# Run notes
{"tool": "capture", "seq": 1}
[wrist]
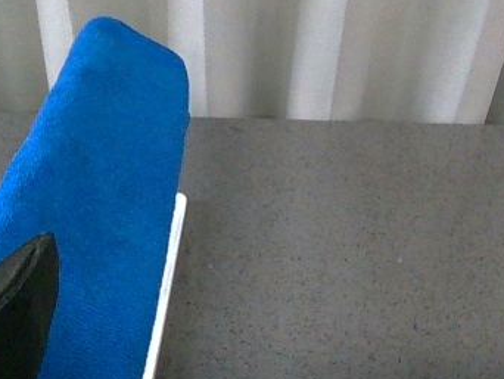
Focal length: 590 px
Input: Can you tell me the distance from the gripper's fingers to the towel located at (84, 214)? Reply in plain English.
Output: About 21.1 cm.
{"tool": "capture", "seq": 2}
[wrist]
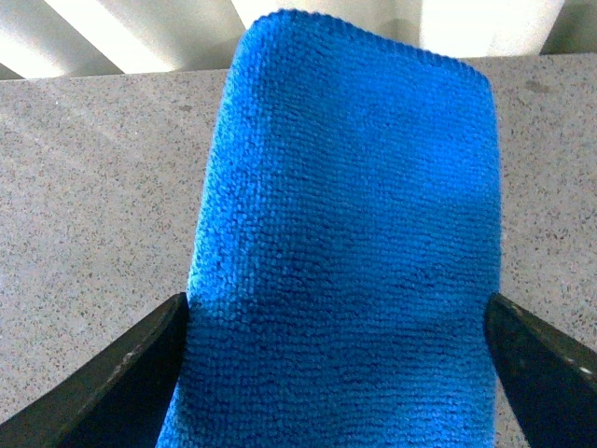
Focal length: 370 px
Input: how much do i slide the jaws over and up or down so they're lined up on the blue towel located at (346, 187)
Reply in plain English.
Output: That's 0.5 cm to the right and 2.7 cm up.
